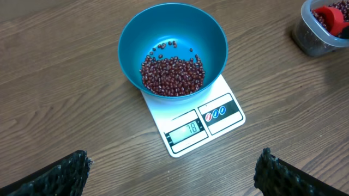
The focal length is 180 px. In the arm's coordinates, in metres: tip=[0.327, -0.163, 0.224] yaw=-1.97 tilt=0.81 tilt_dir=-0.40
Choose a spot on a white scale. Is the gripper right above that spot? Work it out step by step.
White scale: pixel (199, 125)
Where the gripper would land: (173, 163)
Offset right in the picture ≈ 0.044 m
Offset up in the picture ≈ 0.064 m
Picture right, in the arm's axes = (cos(yaw), sin(yaw)) = (cos(-1.97), sin(-1.97)) = (-0.389, -0.921)
Picture up, in the arm's axes = (-sin(yaw), cos(yaw)) = (0.921, -0.389)
Move = offset right × picture right + offset up × picture up = 0.044 × (-0.389, -0.921) + 0.064 × (0.921, -0.389) = (0.042, -0.065) m
New position = tip + move = (0.327, -0.163) + (0.042, -0.065) = (0.369, -0.228) m
Length of the move = √(0.042² + (-0.065)²) = 0.077 m
Lined up (within 0.02 m)? 0.077 ≥ 0.02, so no
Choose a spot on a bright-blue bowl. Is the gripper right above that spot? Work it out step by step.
Bright-blue bowl: pixel (173, 50)
Where the gripper would land: (173, 163)
Offset right in the picture ≈ -0.003 m
Offset up in the picture ≈ 0.204 m
Picture right, in the arm's axes = (cos(yaw), sin(yaw)) = (cos(-1.97), sin(-1.97)) = (-0.389, -0.921)
Picture up, in the arm's axes = (-sin(yaw), cos(yaw)) = (0.921, -0.389)
Move = offset right × picture right + offset up × picture up = -0.003 × (-0.389, -0.921) + 0.204 × (0.921, -0.389) = (0.189, -0.077) m
New position = tip + move = (0.327, -0.163) + (0.189, -0.077) = (0.516, -0.240) m
Length of the move = √(0.189² + (-0.077)²) = 0.204 m
Lined up (within 0.02 m)? 0.204 ≥ 0.02, so no
